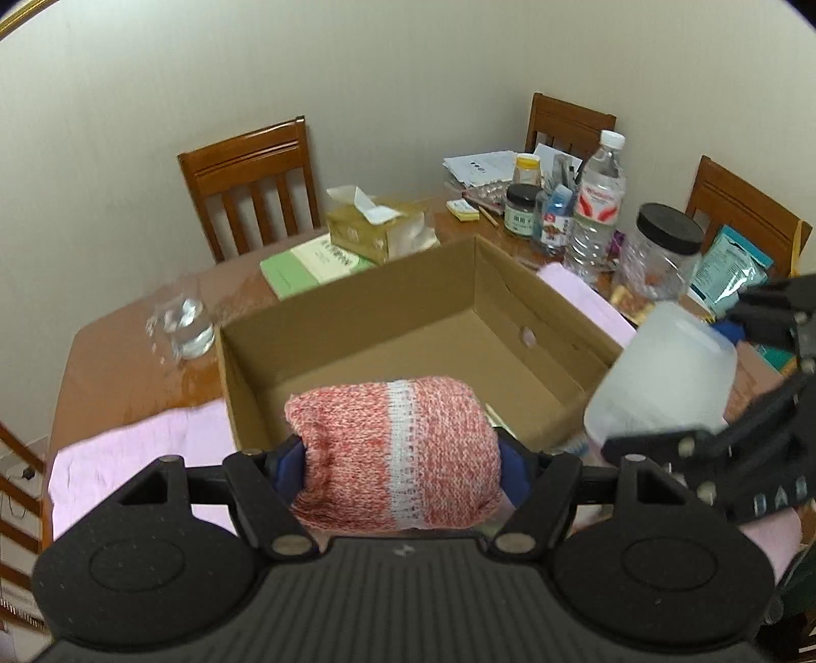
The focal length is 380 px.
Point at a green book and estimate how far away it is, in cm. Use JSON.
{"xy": [315, 263], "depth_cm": 54.2}
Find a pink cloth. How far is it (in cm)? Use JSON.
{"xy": [92, 468], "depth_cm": 32.0}
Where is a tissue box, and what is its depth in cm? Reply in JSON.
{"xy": [392, 240], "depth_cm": 48.3}
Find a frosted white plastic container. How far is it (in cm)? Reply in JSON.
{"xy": [672, 378], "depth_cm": 13.9}
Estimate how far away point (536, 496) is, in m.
0.076
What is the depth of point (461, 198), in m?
0.729
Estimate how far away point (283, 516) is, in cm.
6.9
